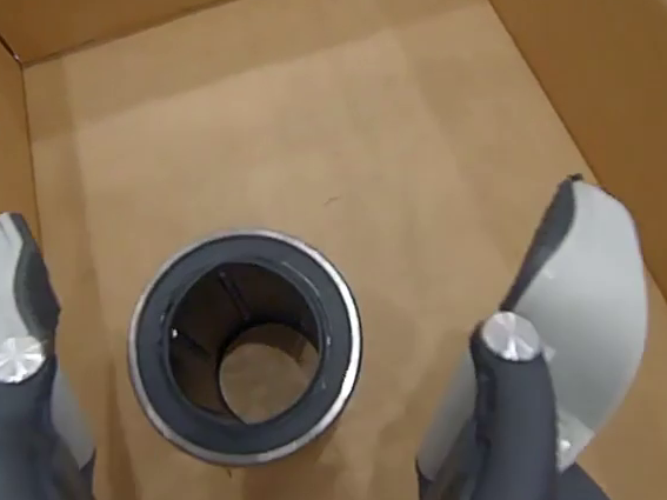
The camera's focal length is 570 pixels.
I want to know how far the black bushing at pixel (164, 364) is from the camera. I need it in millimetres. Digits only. 118
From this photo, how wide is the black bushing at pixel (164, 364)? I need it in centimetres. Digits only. 4.9
